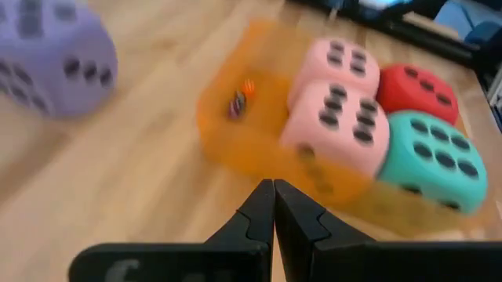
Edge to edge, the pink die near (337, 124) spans 3.1 inches.
